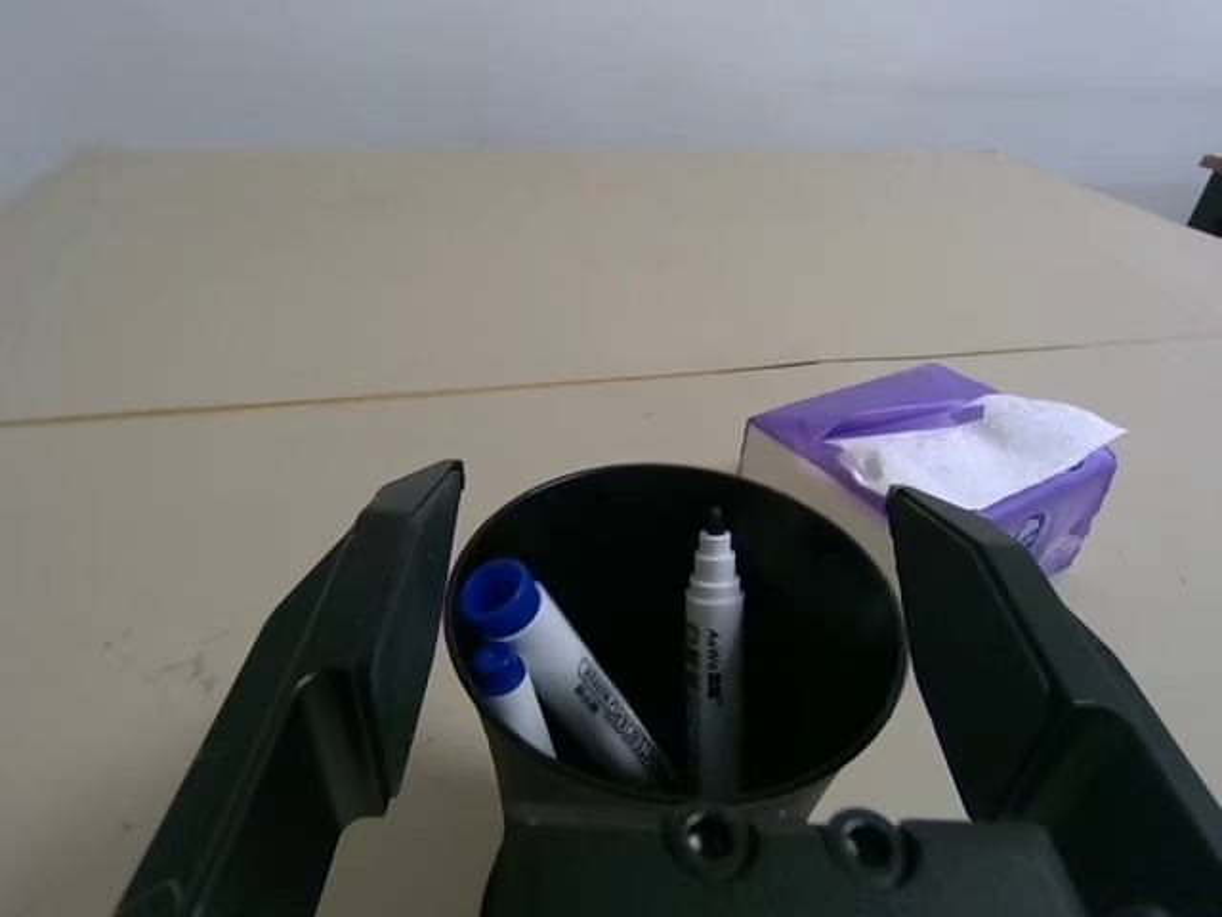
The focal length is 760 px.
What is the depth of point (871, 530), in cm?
25.5
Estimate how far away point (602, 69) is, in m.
0.894
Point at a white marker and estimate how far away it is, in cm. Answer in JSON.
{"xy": [715, 597], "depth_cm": 13.3}
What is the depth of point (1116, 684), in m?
0.077
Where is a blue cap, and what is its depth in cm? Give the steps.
Pixel: (503, 600)
Edges: (473, 626), (527, 572)
Apparent size = sqrt((527 - 473)^2 + (626 - 572)^2) = 76 px
Physical size: about 1.1 cm
Distance from the camera = focal length * physical size / apparent size = 760 * 1.1 / 76 = 11.0 cm
